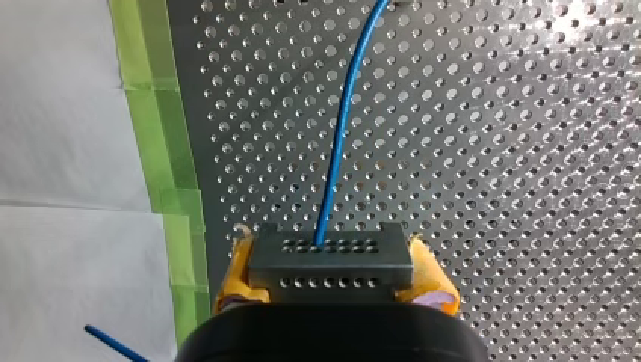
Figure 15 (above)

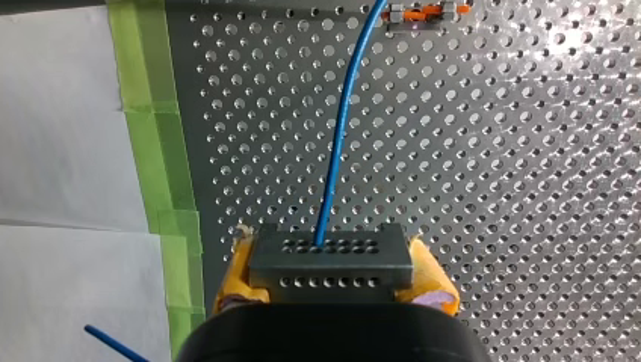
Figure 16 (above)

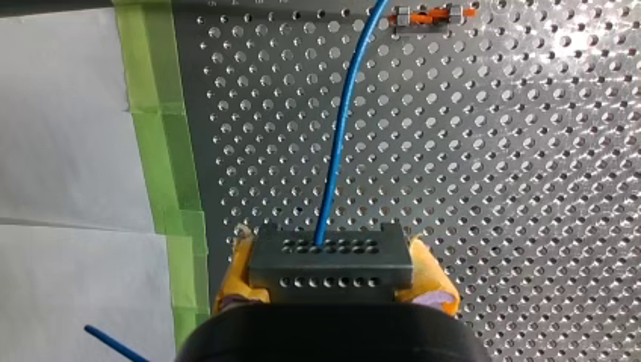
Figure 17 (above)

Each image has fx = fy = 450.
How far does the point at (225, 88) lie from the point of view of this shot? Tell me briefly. 0.395 m, roughly.
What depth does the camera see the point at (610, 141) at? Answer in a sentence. Its depth is about 0.379 m.
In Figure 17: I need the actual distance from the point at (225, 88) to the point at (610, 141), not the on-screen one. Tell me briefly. Around 0.326 m.
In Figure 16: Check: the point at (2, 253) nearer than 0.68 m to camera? yes
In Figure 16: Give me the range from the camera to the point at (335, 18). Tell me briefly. Depth: 0.366 m.
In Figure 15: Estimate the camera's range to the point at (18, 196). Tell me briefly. Around 0.464 m.
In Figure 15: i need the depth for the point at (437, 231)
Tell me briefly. Roughly 0.429 m from the viewpoint.
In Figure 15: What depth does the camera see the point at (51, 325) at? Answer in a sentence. It's 0.528 m away.
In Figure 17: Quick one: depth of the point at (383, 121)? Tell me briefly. Roughly 0.393 m from the viewpoint.
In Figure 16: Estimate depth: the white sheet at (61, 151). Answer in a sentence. That's 0.430 m.
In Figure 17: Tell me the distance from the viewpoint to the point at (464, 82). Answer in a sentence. The point at (464, 82) sits about 0.373 m away.
